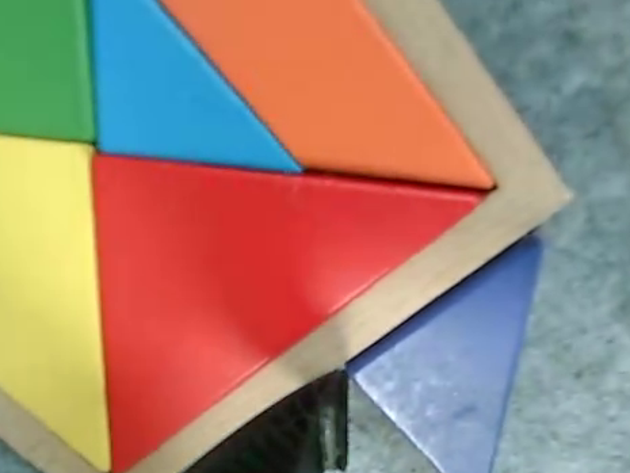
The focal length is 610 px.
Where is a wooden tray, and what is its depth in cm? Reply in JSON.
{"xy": [510, 231], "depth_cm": 11.1}
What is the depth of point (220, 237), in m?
0.109
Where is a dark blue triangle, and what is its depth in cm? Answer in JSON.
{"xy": [462, 357], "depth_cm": 12.1}
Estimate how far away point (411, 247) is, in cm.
11.1
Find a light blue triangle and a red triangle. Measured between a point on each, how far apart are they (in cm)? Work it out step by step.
Light blue triangle: pixel (163, 94), depth ≈ 10.0 cm
Red triangle: pixel (239, 282), depth ≈ 11.2 cm
Offset across the image ≈ 3.2 cm
Depth offset = 11.2 - 10.0 = 1.2 cm
Straight-line distance = sqrt(offset across the image^2 + depth offset^2) = sqrt(3.2^2 + 1.2^2) = 3.4 cm
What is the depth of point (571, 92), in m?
0.112
